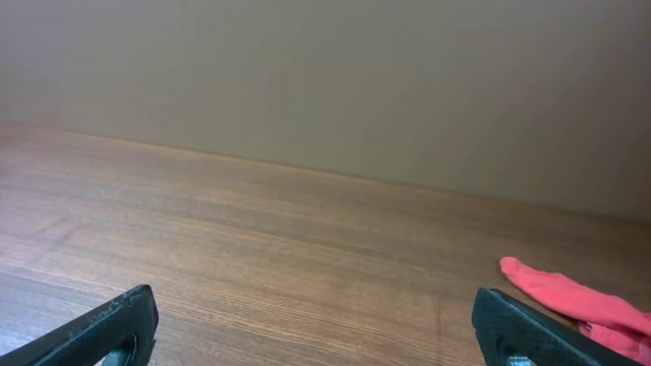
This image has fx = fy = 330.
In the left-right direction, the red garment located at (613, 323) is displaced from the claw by 29 centimetres right.
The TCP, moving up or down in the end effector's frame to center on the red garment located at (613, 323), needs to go 19 centimetres down.
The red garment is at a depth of 32 centimetres.
